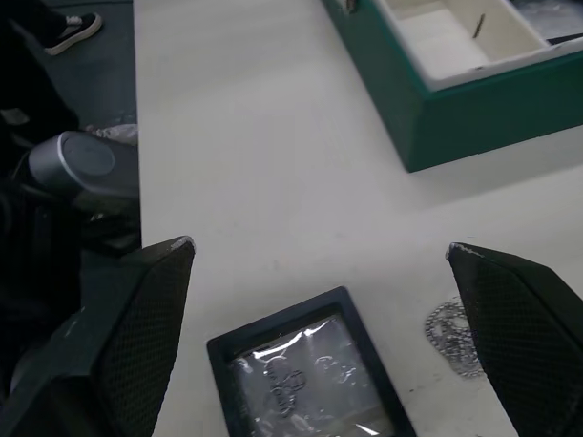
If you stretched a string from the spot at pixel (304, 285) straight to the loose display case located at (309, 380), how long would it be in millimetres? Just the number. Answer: 46
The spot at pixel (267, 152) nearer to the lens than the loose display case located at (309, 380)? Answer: No
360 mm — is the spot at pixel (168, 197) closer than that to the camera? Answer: Yes
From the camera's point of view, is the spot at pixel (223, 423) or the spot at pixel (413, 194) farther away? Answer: spot at pixel (413, 194)
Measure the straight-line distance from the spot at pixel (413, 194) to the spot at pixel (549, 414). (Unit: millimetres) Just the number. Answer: 153
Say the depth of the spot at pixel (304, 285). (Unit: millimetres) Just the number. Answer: 195
